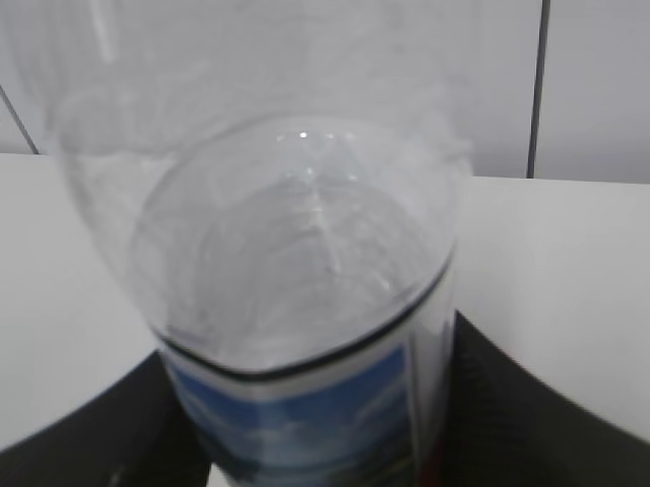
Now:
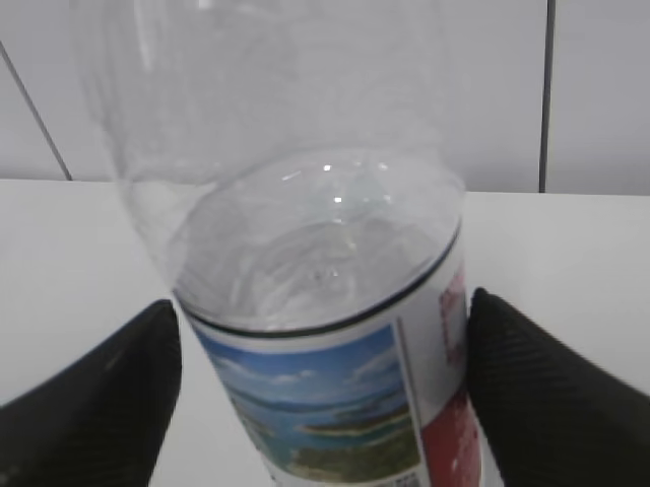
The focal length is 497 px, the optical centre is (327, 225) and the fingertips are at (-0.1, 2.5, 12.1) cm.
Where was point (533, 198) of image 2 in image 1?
[523, 184]
